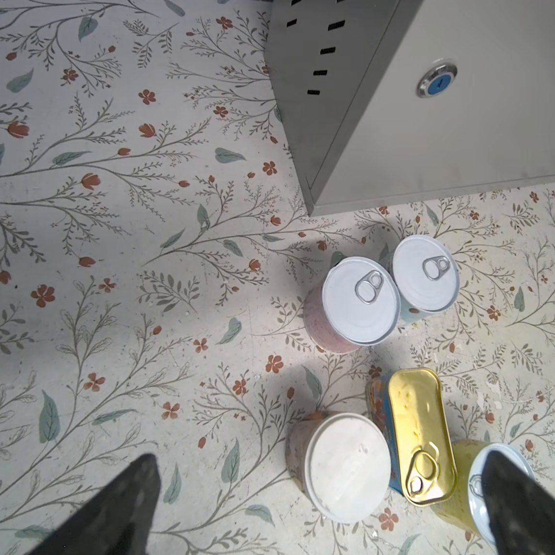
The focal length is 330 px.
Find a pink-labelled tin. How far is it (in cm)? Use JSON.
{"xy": [352, 305], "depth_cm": 28.3}
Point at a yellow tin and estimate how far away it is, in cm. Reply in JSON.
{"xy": [407, 406], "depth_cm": 28.4}
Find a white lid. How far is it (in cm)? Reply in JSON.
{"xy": [345, 476], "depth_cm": 22.7}
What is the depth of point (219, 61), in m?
0.384
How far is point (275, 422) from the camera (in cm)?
29.4
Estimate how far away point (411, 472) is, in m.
0.267
